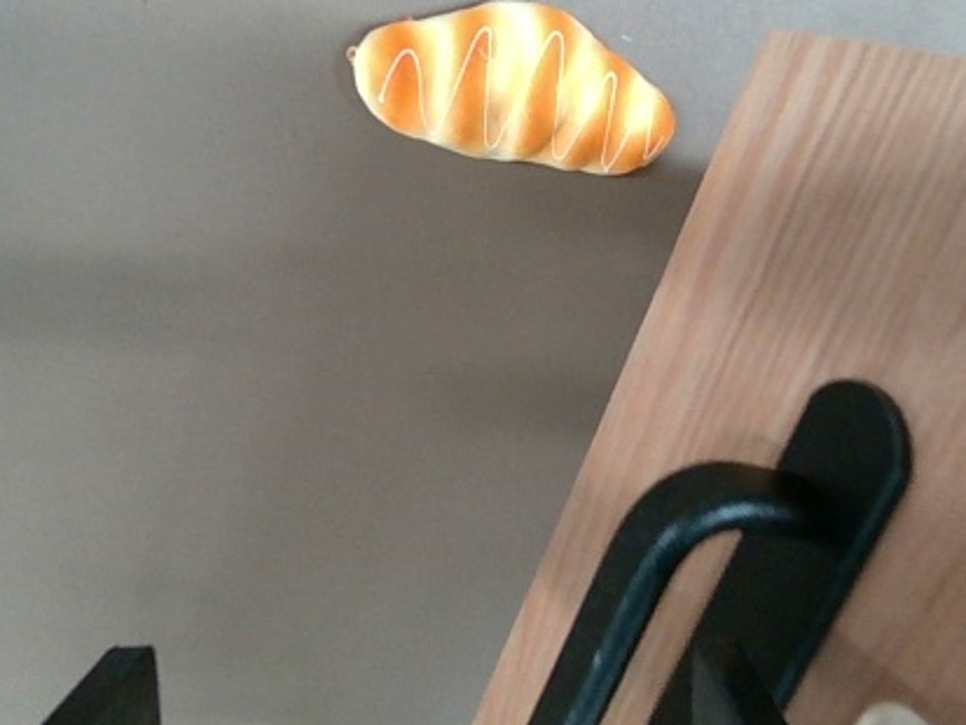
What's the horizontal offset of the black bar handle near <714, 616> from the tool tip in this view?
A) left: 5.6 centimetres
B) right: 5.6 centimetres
B

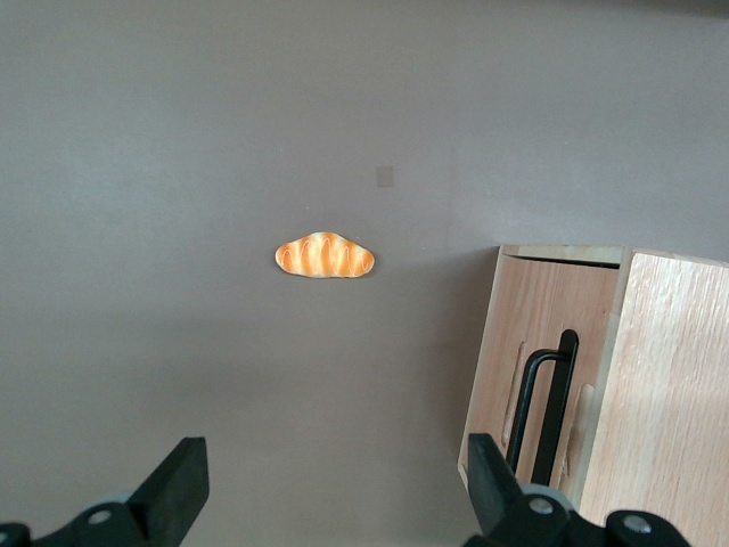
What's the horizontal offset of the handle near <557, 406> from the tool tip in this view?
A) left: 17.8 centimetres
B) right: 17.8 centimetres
B

